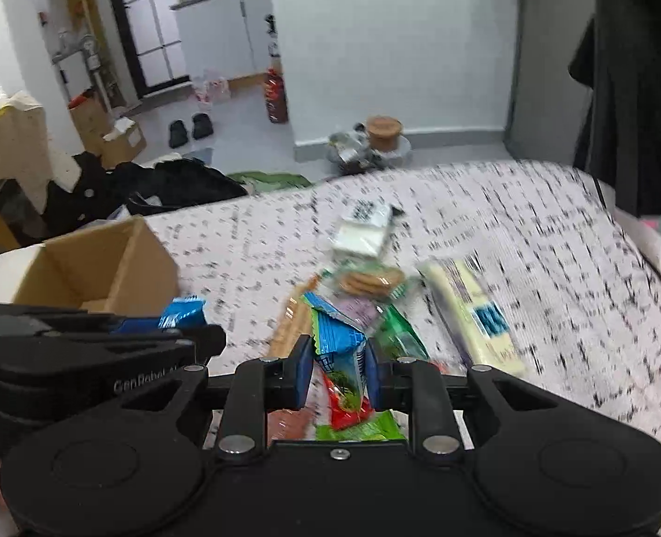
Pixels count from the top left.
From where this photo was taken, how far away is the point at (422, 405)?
7.2 cm
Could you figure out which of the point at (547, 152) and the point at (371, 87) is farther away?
the point at (371, 87)
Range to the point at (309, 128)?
135.4 cm
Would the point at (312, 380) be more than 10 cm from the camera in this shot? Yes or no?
yes
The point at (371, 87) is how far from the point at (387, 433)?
129.8 cm
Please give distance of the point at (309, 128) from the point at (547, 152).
95.2 cm
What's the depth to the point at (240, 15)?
183.2 cm
